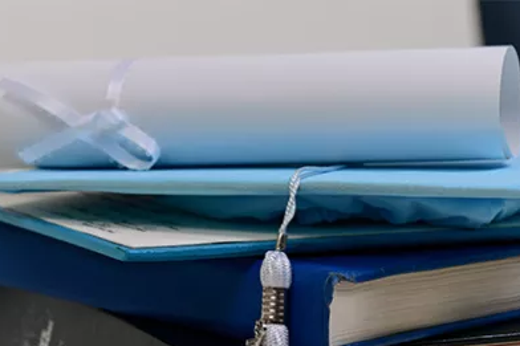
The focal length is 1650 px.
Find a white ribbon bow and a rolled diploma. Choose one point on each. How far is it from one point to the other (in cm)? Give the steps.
White ribbon bow: pixel (86, 126), depth ≈ 68.7 cm
Rolled diploma: pixel (203, 110), depth ≈ 66.7 cm
Difference across the image ≈ 4.8 cm
Depth difference = 68.7 − 66.7 = 2.0 cm
Straight-line distance = √(difference across the image² + depth difference²) = √(4.8² + 2.0²) = 5.2 cm
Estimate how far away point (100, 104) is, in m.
0.690
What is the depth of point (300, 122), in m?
0.649
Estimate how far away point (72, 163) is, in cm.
69.8
